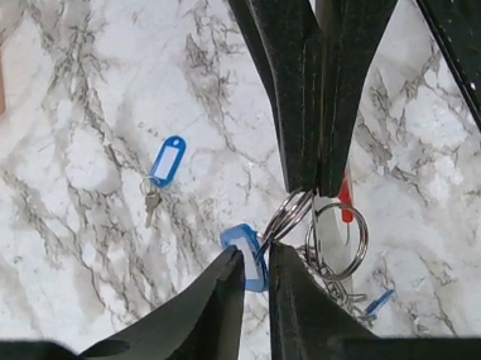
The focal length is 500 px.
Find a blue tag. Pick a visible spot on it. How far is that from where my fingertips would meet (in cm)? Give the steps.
Where the fingertips would meet: at (257, 256), depth ≈ 14.9 cm
Blue tag: at (173, 147), depth ≈ 44.5 cm
Ahead = object depth - fingertip depth = 44.5 - 14.9 = 29.6 cm
Right of the fingertips ≈ -9.0 cm
Down from the fingertips ≈ -6.1 cm
Straight-line distance = sqrt(ahead^2 + right^2 + down^2) = sqrt(29.6^2 + (-9.0)^2 + (-6.1)^2) = 31.5 cm
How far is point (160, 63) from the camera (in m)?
0.477
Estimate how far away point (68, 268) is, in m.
0.434
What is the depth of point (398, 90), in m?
0.415
